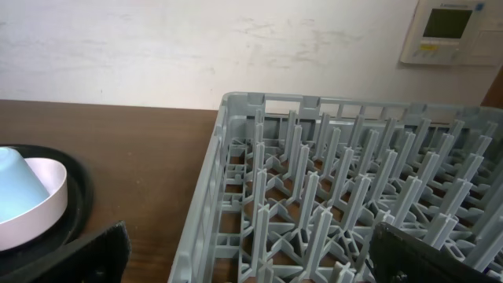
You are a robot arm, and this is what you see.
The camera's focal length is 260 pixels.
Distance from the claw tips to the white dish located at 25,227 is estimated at 29.7 cm.
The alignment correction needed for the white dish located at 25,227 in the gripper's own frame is 23.7 cm to the left and 12.3 cm down.
